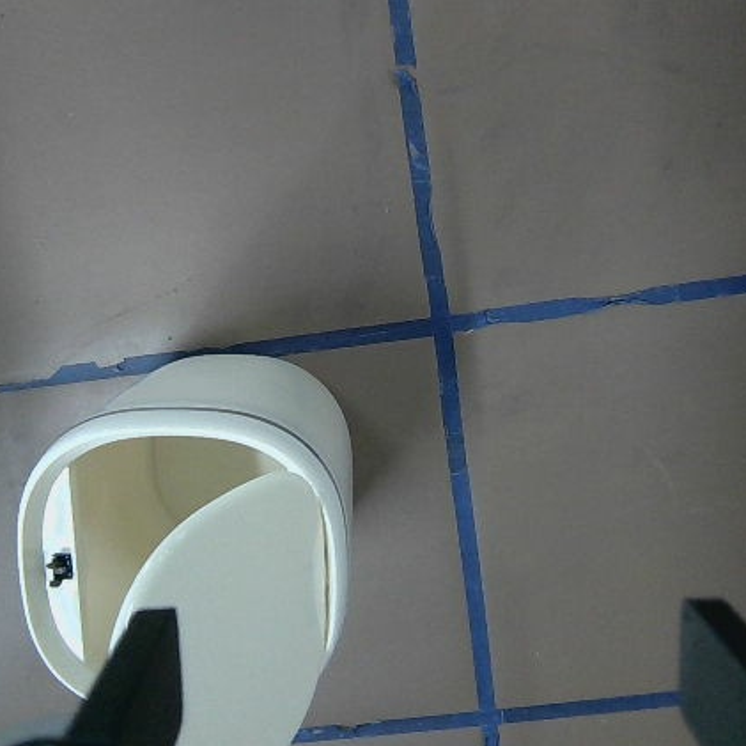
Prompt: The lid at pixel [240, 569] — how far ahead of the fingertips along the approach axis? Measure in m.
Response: 0.116 m

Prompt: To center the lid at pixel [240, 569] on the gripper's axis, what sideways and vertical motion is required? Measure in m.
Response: left by 0.054 m; down by 0.038 m

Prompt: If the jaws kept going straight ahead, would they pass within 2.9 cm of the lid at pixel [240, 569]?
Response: no

